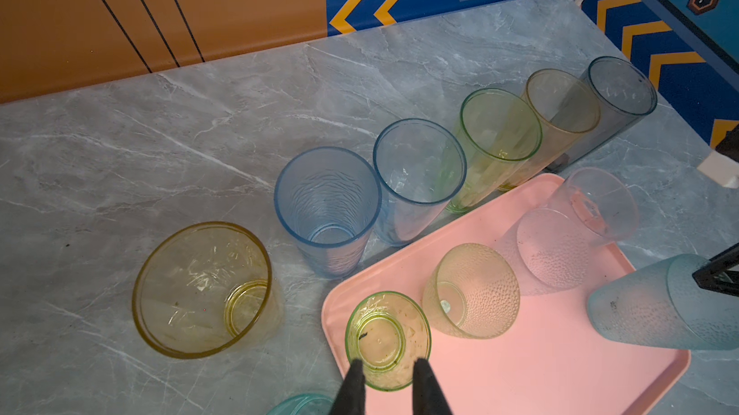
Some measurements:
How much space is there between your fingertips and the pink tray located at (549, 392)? 326mm
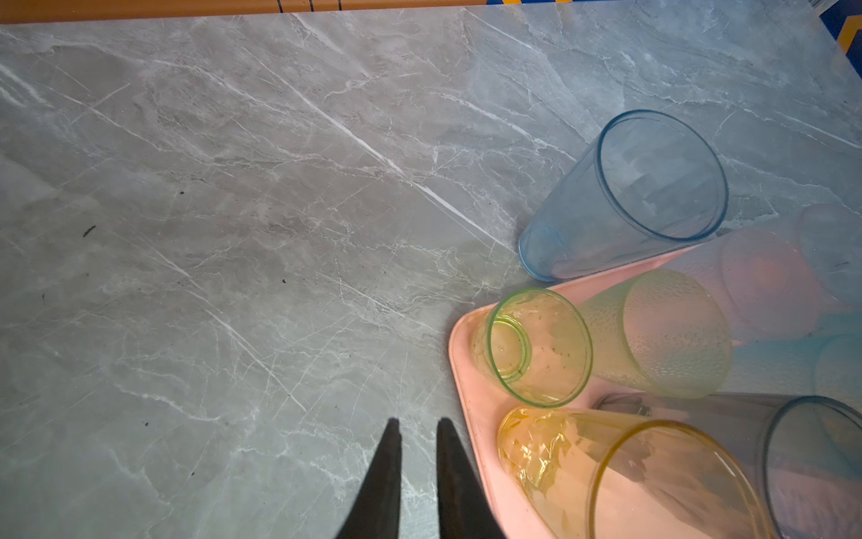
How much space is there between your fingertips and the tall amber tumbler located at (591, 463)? 92mm
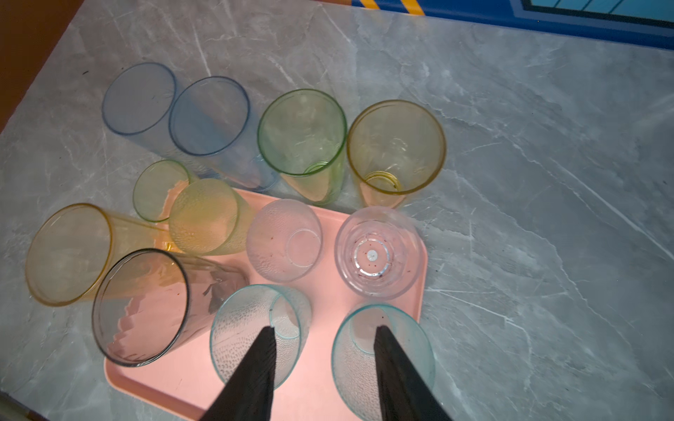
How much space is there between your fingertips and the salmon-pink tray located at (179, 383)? 326mm
